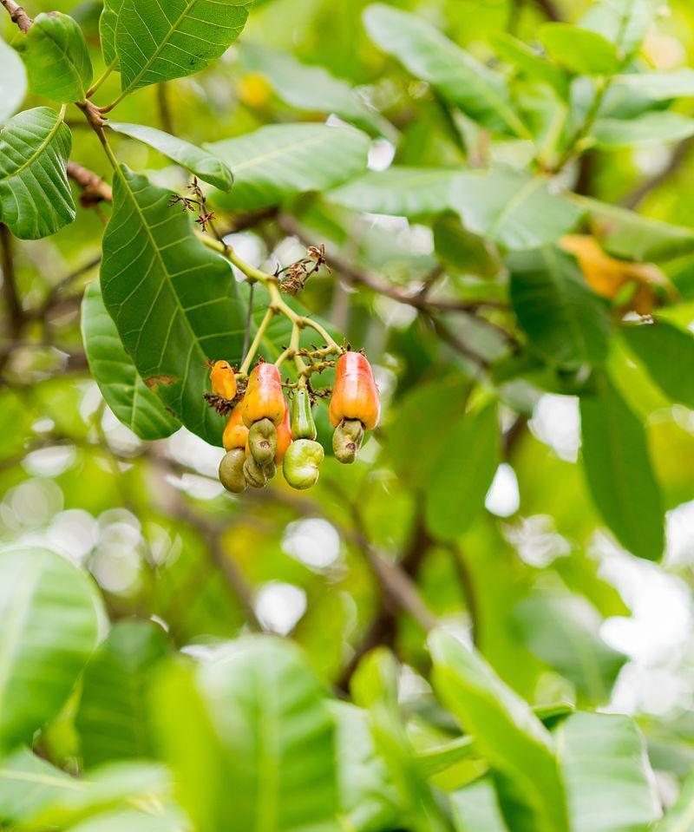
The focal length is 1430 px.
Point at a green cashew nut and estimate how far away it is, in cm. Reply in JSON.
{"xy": [303, 463], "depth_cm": 77.7}
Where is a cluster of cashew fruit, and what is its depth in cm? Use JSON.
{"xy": [295, 429], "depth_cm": 79.8}
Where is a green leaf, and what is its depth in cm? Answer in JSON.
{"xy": [169, 300], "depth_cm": 86.6}
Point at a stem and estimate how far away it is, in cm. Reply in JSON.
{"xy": [257, 341], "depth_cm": 84.3}
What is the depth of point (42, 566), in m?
0.684
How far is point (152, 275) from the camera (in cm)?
85.4
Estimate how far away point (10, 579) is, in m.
0.678
